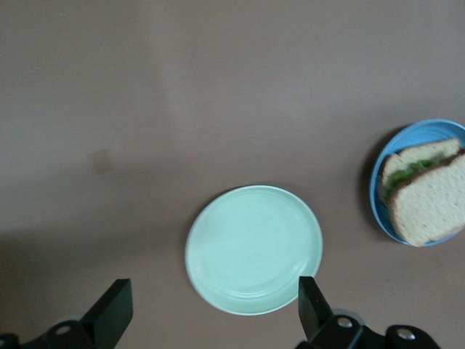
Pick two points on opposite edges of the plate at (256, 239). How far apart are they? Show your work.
True span ≈ 19.9 cm
Opposite edges: (209, 303), (296, 196)
Span in the image = √((296 − 209)² + (303 − 196)²) = 138 px
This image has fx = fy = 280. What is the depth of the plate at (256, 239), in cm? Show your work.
Distance = focal length × true span / span in the image = 280 × 19.9 / 138 = 40.4 cm
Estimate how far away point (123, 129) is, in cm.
37.3
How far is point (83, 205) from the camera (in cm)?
38.2
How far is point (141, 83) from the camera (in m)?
0.368
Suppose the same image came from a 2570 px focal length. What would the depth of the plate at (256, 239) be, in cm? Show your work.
Distance = focal length × true span / span in the image = 2570 × 19.9 / 138 = 370.6 cm
